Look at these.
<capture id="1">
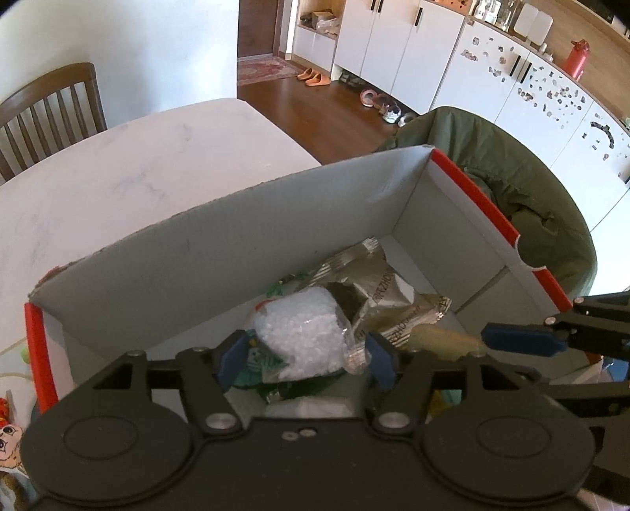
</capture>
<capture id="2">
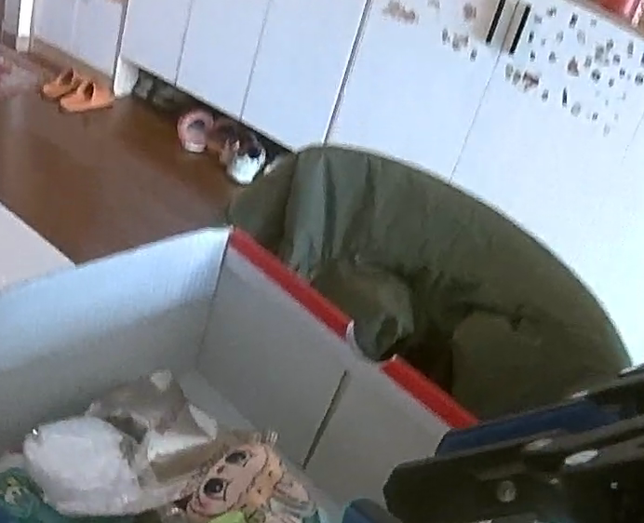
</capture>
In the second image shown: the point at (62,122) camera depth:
87.2 inches
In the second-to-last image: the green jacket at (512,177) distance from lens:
16.0 inches
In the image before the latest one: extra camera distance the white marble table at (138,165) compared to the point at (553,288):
5.4 inches
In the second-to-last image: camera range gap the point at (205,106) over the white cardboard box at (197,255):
8.1 inches
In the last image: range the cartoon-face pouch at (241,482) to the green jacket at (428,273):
17.1 inches
